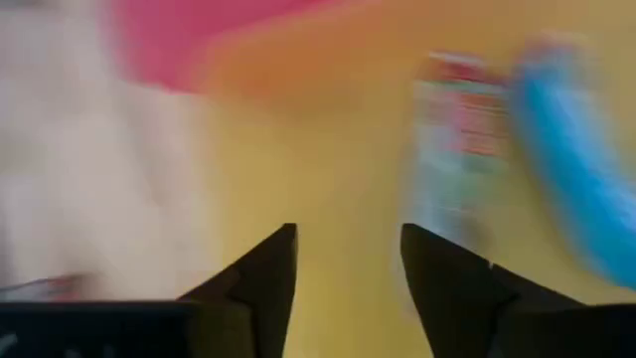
### Which way should the end effector shift to line up with the blue bar at [568, 169], left or right?
Right.

### Up or down from the gripper's aim in the wrist cam: how far to the blue bar at [568, 169] in centimetres?
0.8 cm up.

### How deep is the blue bar at [568, 169] relative to the fingertips, in the gripper's pointing direction in centimetres?
4.7 cm.

